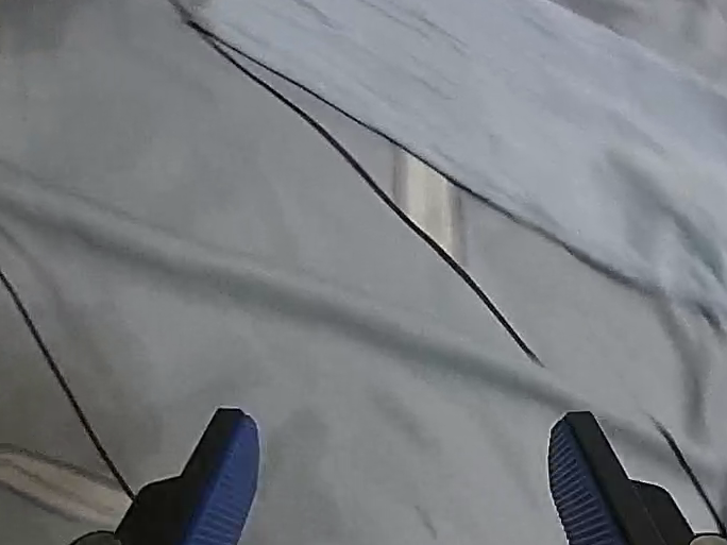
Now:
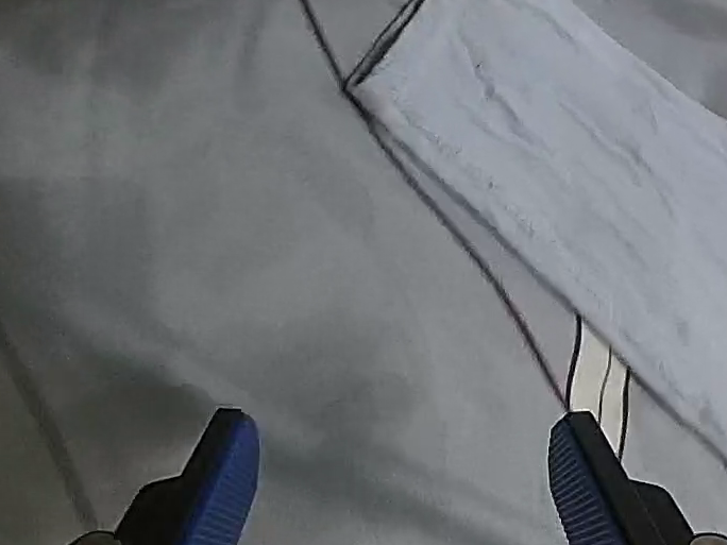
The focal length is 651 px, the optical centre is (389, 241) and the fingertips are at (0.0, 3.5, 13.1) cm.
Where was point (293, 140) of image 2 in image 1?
[157, 62]
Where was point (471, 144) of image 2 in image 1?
[287, 37]
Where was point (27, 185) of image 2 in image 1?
out of view
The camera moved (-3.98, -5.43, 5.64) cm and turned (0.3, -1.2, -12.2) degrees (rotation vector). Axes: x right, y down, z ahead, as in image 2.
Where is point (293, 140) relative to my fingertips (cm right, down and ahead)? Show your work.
Same point in image 1: (157, 62)
Lens distortion: too large to triangulate
Depth ≈ 16.6 cm
Right of the camera = (x - centre x) * depth / focal length = (293 - 389) * 16.6 / 651 = -2.4 cm
Down from the camera = (y - centre y) * depth / focal length = (140 - 241) * 16.6 / 651 = -2.6 cm
From the fingertips = (right, down, depth) - fingertips = (-2.4, -2.6, 16.6) - (0.0, 3.5, 13.1) = (-2.4, -6.1, 3.5) cm
Would the fingertips close on that exact spot? no
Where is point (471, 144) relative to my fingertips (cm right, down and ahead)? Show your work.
Same point in image 1: (287, 37)
Lens distortion: small
With the camera's turn undone = (287, 37) rotated by (-0.3, 1.2, 12.2) degrees = (346, 26)
Shift in x = 346 - 471 = -125 px
Pixels from centre = 346 - 389 = -43 px
Depth = (focal length * move right - pixels from centre * move ahead) / shift = (651 * (-3.98) - (-43) * 5.64) / (-125) = (-2590.98 - (-242.52)) / (-125) = -2348.46 / (-125) = 18.8 cm
Right of the camera = (x - centre x) * depth / focal length = (471 - 389) * 18.8 / 651 = 2.4 cm
Down from the camera = (y - centre y) * depth / focal length = (144 - 241) * 18.8 / 651 = -2.8 cm
From the fingertips = (right, down, depth) - fingertips = (2.4, -2.8, 18.8) - (0.0, 3.5, 13.1) = (2.4, -6.3, 5.7) cm
Would the fingertips close on that exact spot? no
